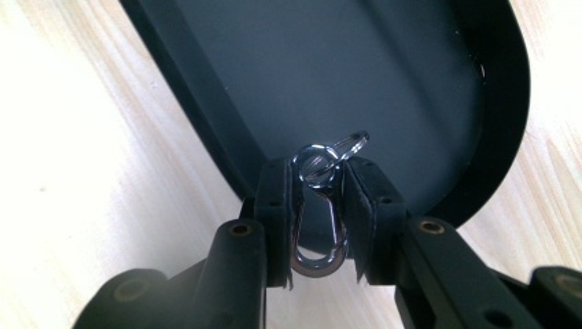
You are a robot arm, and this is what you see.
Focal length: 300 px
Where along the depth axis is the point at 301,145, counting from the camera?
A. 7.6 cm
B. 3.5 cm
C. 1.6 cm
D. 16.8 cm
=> D
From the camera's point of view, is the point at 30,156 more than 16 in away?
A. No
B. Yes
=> A
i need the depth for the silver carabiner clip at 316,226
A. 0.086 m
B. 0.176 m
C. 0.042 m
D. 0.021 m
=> B
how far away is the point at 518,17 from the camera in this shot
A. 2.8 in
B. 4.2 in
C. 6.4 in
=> C
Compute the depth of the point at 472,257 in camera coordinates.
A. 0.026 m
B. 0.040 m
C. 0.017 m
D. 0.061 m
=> D
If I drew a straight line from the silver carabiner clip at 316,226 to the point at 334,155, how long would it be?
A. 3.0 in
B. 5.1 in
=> A
